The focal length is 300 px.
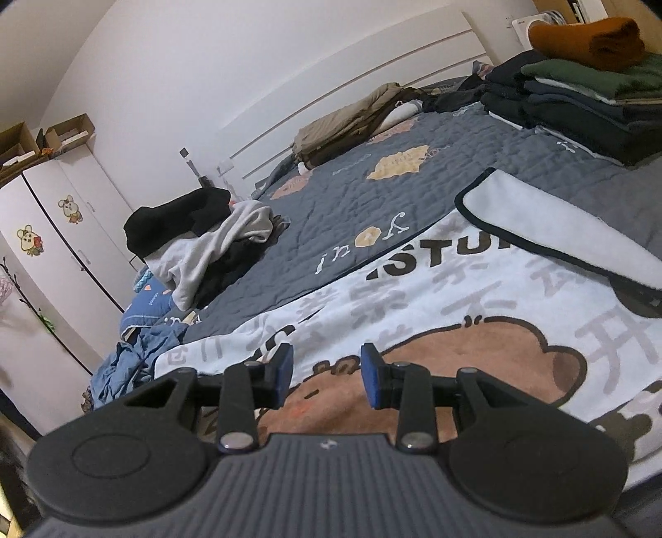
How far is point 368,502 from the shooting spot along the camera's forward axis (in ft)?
0.129

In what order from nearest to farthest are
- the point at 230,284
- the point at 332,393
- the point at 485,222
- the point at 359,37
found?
the point at 332,393
the point at 485,222
the point at 230,284
the point at 359,37

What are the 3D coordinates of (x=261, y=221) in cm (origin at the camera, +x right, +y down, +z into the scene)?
(-19.3, -16.4, 88.3)

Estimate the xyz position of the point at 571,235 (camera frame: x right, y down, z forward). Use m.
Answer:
(0.284, -0.049, 0.273)

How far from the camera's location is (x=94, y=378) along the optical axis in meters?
0.658

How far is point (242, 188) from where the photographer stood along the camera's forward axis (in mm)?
2018

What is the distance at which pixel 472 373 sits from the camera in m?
0.089

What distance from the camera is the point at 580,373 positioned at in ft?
0.578

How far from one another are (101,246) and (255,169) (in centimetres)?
137.0

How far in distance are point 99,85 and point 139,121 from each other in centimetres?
60.0

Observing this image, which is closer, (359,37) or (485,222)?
(485,222)

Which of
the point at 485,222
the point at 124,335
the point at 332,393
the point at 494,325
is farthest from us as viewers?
the point at 124,335

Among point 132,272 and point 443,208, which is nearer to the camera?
point 443,208

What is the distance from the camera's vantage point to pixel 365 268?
0.507 metres

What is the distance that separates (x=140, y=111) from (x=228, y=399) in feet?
8.469

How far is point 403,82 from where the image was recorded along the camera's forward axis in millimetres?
1451

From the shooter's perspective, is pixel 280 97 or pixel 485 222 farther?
pixel 280 97

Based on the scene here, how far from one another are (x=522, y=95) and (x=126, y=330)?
5.164 feet

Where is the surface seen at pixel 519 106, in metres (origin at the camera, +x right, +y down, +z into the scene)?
(0.468, -0.418, 0.559)

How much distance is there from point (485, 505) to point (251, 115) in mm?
2045

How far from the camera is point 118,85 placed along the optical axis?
165.7 cm

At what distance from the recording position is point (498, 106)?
0.699 meters

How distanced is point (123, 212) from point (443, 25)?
2.773 meters
